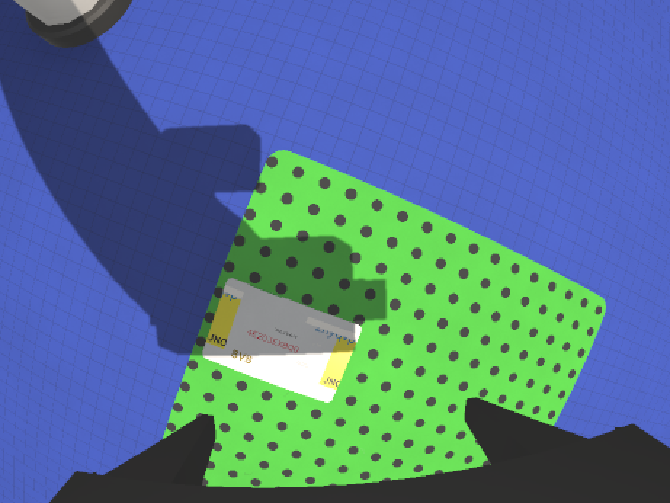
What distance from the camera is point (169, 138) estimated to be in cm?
22.8

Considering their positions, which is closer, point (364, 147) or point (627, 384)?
point (364, 147)

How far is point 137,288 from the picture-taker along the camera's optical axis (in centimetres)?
23.2

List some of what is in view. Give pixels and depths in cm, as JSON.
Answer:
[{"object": "card", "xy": [281, 340], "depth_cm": 23.8}]

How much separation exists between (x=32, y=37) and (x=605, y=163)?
17.37 inches

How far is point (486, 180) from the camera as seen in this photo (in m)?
0.24

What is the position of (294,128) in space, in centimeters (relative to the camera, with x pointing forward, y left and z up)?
(23.3, 2.4, 7.4)

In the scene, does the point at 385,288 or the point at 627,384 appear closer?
the point at 385,288

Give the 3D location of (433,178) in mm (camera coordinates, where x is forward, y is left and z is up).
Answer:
(241, -61, 45)

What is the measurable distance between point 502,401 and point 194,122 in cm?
27.4

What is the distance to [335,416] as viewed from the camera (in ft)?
0.80

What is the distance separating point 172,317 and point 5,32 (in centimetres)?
27.1

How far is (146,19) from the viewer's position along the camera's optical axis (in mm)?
222

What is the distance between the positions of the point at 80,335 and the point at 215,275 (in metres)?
0.11

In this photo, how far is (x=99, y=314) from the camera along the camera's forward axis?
9.09 inches

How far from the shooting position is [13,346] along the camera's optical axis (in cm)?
22.7

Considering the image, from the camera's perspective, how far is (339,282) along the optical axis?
0.24 meters
